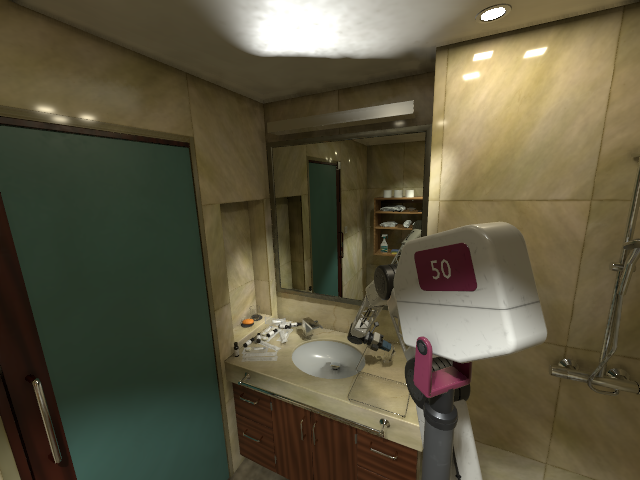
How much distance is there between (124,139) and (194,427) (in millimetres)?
1452

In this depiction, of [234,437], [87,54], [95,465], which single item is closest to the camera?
[87,54]

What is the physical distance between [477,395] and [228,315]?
1383 mm

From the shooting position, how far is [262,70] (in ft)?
4.20

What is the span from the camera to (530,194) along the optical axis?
1.07 metres

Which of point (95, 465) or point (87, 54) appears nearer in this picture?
point (87, 54)

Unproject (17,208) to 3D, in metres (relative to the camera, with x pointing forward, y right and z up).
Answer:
(0.805, -0.901, 0.094)

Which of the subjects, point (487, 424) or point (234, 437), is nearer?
point (487, 424)

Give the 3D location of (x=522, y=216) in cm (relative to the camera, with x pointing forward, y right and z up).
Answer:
(109.8, 82.2, 9.5)

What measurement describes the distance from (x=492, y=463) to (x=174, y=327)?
1.71m

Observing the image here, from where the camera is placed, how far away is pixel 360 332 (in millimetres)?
1406

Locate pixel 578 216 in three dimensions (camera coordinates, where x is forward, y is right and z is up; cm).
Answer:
(102.3, 97.8, 8.9)

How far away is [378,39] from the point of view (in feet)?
3.40

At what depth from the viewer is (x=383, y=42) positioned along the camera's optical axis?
1.06 metres

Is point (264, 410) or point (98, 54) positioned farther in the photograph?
point (264, 410)

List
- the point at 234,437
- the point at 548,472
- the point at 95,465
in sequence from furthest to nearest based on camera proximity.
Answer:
the point at 234,437 → the point at 548,472 → the point at 95,465

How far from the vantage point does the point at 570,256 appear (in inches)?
41.62

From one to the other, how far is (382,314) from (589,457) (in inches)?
41.46

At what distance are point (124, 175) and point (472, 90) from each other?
1425mm

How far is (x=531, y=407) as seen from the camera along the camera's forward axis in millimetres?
1222

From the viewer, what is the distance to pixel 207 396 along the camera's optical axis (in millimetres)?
1516

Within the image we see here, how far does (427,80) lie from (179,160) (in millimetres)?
1287

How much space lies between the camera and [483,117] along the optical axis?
3.571ft
